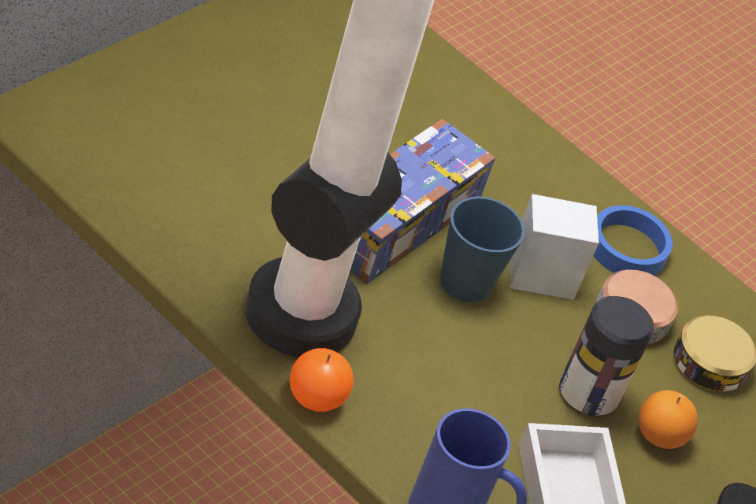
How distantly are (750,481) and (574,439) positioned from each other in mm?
198

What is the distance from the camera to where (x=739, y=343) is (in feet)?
7.252

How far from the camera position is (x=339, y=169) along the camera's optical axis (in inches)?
76.45

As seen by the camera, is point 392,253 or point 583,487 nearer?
point 583,487

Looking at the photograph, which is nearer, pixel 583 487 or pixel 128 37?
pixel 583 487

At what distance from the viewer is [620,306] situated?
2082 mm

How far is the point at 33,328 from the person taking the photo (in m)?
2.660

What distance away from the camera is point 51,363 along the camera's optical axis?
108.56 inches

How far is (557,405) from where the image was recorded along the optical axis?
7.006 ft

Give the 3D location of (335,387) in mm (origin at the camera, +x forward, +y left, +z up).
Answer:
(2019, 42, -133)

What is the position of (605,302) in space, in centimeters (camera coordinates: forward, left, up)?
(208.1, -23.1, -5.1)

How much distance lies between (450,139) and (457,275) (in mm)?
176

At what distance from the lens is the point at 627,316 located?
6.803 feet

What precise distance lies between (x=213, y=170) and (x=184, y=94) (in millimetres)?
123

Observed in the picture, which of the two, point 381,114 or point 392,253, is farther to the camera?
point 392,253

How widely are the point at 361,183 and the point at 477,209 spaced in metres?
0.273

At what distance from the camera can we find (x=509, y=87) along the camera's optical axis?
377.7 cm
